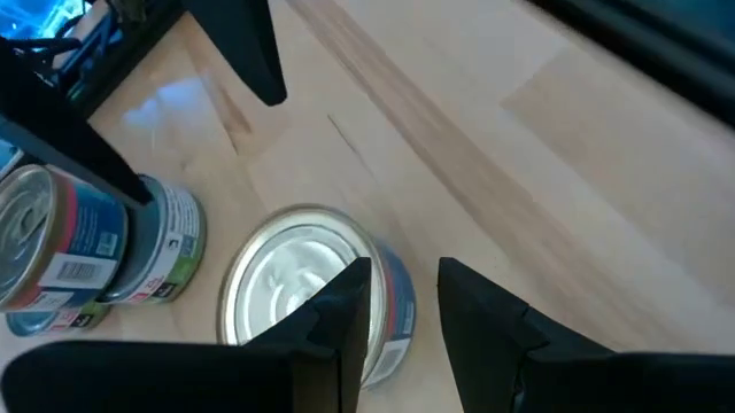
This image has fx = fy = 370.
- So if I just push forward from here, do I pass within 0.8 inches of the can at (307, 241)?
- no
